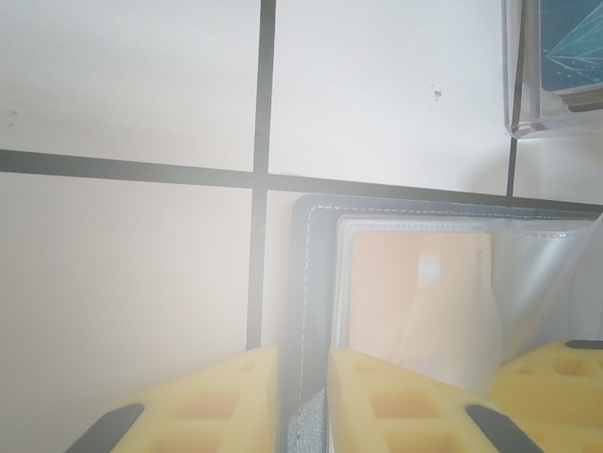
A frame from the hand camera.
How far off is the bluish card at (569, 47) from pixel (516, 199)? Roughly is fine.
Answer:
My estimate is 5 cm.
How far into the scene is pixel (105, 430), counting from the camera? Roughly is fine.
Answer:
Looks like 6 cm.
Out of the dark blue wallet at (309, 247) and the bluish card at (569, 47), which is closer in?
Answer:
The dark blue wallet is in front.
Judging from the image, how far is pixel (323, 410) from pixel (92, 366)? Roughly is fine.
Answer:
Roughly 6 cm in a straight line.
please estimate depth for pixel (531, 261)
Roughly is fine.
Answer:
About 14 cm from the camera.
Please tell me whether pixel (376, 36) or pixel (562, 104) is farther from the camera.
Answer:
Pixel (562, 104) is the farther one.
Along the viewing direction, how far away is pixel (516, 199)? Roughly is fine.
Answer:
Its depth is about 14 cm.
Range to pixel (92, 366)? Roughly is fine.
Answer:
Roughly 8 cm from the viewpoint.
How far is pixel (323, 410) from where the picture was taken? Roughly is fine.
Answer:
Pixel (323, 410) sits about 10 cm away.
